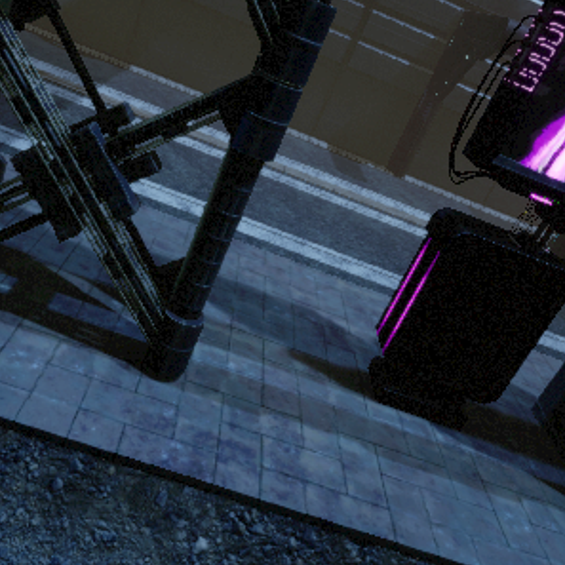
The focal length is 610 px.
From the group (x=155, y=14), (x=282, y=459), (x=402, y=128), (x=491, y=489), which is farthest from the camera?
(x=402, y=128)

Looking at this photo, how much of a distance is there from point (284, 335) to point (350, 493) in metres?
2.35

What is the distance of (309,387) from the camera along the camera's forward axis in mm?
6892

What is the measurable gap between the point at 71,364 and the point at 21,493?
1.20 metres

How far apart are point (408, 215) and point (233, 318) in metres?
8.46

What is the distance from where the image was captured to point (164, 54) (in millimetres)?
17349

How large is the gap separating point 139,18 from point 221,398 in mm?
14555

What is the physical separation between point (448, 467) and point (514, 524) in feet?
2.57

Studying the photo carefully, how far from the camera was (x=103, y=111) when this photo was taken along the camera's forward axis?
5850 mm

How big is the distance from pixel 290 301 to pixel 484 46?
1006cm

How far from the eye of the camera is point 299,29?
14.6ft

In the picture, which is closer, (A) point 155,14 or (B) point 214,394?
(B) point 214,394

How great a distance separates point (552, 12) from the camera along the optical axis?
18.0ft

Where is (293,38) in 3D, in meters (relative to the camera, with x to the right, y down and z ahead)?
(0.08, -1.86, 4.48)

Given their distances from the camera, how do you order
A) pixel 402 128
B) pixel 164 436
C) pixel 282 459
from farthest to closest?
pixel 402 128, pixel 282 459, pixel 164 436

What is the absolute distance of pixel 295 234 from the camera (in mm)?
10760

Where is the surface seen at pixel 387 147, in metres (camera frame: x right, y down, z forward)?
(3.21, -4.27, 18.81)

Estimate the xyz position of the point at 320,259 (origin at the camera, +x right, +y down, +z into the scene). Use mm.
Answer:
(611, -422, 10227)

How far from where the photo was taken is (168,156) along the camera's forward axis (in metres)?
11.6

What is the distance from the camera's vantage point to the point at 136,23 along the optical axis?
56.1 ft

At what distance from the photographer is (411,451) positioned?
6.66 m

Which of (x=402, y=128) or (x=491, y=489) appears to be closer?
(x=491, y=489)

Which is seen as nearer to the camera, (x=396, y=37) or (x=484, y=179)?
(x=396, y=37)
